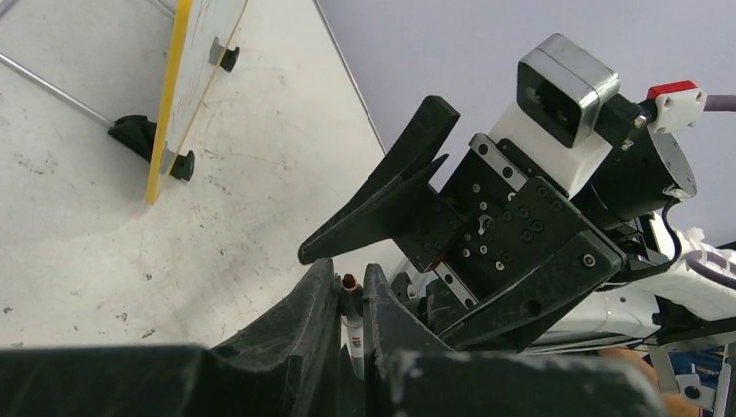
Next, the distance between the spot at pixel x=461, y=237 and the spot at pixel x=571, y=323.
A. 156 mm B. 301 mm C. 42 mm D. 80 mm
B
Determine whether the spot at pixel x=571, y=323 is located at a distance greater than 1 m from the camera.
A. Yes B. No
B
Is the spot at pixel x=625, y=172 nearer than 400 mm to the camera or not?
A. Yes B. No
A
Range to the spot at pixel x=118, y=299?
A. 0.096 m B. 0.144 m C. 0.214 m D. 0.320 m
D
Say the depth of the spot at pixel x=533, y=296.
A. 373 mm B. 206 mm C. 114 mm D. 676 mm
B
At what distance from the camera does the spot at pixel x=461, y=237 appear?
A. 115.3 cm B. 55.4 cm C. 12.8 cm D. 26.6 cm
D
